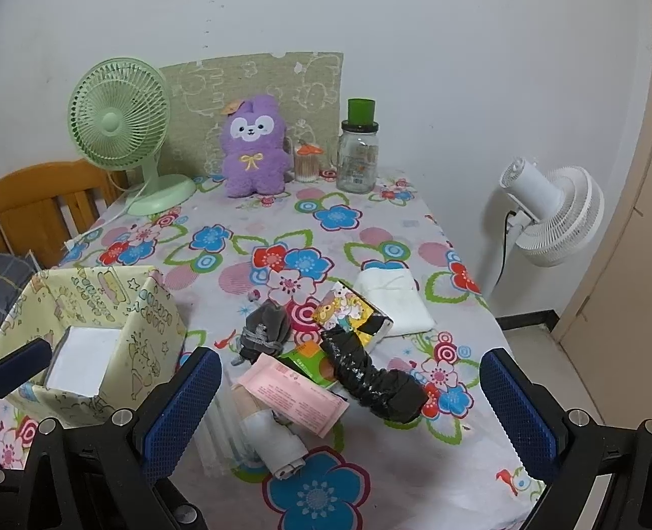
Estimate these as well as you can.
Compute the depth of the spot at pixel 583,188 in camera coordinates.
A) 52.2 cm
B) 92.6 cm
A)
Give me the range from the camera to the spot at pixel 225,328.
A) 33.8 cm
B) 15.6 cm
A)
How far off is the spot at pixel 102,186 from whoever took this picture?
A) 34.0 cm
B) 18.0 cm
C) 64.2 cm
C)
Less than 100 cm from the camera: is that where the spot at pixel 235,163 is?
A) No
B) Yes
B)
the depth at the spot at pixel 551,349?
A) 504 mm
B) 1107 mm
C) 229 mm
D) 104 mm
B)
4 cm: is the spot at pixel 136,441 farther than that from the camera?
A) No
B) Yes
B)
